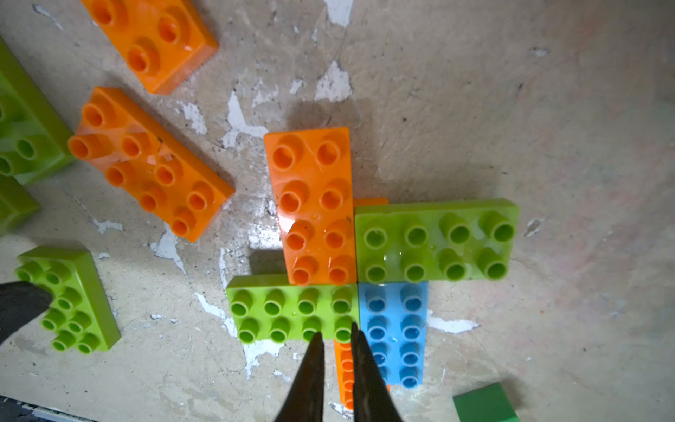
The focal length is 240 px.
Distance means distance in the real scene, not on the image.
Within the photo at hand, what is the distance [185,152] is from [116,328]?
0.131 meters

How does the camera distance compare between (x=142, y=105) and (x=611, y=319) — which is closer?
(x=142, y=105)

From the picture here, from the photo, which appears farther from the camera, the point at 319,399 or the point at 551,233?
the point at 551,233

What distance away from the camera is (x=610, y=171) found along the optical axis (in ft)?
0.338

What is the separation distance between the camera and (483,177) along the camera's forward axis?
0.107 metres

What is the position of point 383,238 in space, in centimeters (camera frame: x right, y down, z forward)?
(1.9, 1.1, 9.7)

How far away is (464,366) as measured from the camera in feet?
0.489

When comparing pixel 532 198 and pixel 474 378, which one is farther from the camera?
pixel 474 378

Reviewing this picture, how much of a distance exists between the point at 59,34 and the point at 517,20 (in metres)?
0.181

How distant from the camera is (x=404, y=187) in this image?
0.111 metres

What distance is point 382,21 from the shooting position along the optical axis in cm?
8.9

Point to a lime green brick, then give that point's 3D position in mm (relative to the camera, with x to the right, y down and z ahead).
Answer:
(292, 311), at (-21, 46, 116)

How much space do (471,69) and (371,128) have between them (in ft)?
0.142

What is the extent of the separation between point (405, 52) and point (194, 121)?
0.094m

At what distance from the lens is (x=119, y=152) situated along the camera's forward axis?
0.104m

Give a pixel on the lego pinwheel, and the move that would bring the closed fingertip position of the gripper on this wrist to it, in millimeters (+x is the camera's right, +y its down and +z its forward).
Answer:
(394,329), offset (28, 4, 21)

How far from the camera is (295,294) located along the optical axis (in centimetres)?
11.3

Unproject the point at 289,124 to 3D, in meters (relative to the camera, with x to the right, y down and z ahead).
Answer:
(-0.020, -0.035, 0.104)

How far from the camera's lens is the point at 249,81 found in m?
0.099
